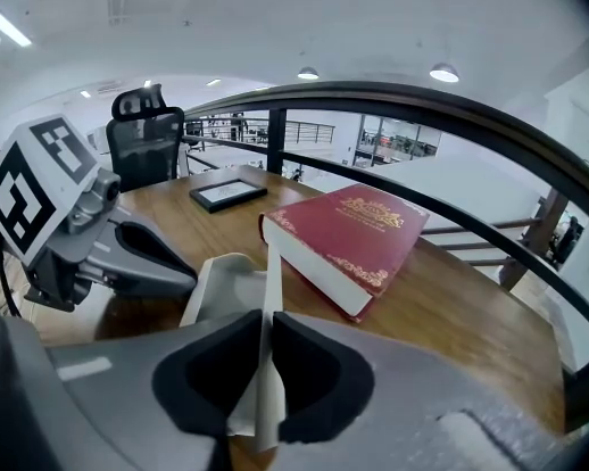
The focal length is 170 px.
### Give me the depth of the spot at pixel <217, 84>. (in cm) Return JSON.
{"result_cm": 276}

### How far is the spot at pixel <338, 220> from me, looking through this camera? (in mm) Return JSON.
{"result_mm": 235}

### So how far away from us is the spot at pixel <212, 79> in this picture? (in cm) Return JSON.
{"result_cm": 261}

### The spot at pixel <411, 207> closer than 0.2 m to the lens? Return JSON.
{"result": false}

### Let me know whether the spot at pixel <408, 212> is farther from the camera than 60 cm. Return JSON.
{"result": false}

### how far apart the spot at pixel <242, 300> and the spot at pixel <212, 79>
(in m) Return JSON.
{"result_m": 4.56}

